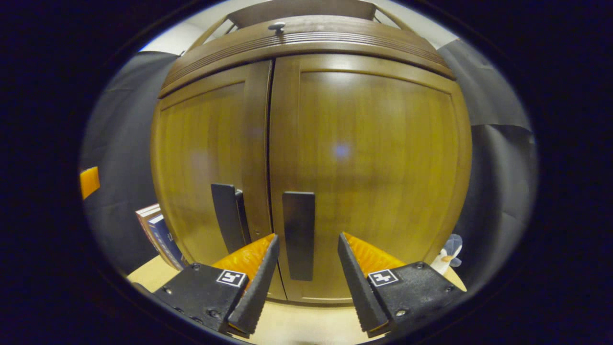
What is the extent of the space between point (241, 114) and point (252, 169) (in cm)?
7.4

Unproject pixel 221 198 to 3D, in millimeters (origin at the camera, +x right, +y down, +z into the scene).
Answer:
(-89, 26, 141)

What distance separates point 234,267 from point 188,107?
0.22m

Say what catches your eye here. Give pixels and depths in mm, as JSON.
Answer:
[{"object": "door handle", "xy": [299, 235], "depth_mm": 157}, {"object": "cabinet", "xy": [364, 143], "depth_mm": 150}]

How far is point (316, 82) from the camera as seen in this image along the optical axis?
0.456 ft

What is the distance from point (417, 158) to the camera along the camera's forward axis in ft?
0.48

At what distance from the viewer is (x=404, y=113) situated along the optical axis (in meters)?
0.14

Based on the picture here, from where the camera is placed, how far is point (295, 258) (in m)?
0.16

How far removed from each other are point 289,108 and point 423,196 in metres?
0.20

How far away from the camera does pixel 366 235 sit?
0.17 m

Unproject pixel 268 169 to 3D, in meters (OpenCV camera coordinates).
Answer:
(-0.042, -0.008, 0.162)

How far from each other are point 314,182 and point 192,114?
0.630 feet

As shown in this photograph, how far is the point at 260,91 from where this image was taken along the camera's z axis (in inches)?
5.63

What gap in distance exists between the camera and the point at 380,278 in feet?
0.19

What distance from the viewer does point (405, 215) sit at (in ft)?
0.52
